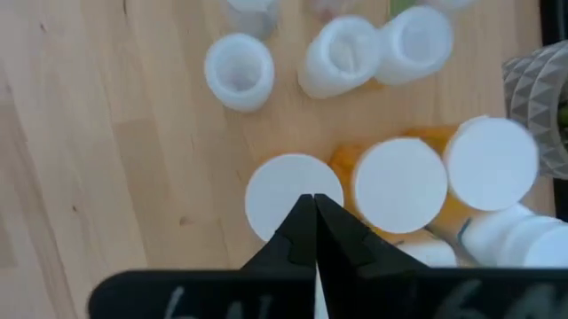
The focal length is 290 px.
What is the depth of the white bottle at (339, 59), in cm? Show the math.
Real size ≈ 3.0 cm
Endpoints: (317, 37), (362, 82)
Size in the image = √((362 − 317)² + (82 − 37)²) = 64 px
Distance from the camera = focal length × real size ÷ size in the image = 290 × 3.0 ÷ 64 = 13.6 cm
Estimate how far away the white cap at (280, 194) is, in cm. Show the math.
Real size ≈ 4.0 cm
Endpoints: (245, 211), (331, 170)
Size in the image = √((331 − 245)² + (211 − 170)²) = 95 px
Distance from the camera = focal length × real size ÷ size in the image = 290 × 4.0 ÷ 95 = 12.2 cm
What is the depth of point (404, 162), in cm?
13.1
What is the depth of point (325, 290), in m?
0.084
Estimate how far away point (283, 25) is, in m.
0.182
